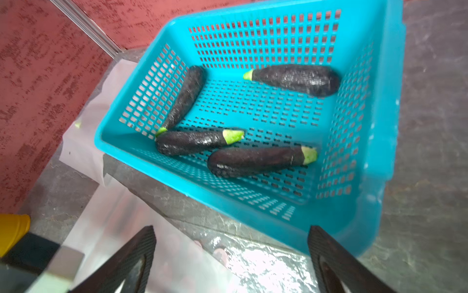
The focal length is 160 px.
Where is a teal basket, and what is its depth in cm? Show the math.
Pixel: (346, 35)
Endpoints: (111, 106), (397, 130)
Apparent size = √((397 − 111)² + (130 − 106)²) = 287 px
Real size ≈ 35.3 cm
Depth = focal length × real size ÷ apparent size = 160 × 35.3 ÷ 287 = 19.7 cm
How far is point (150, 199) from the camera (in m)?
0.301
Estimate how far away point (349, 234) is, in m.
0.106
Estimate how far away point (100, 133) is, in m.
0.253
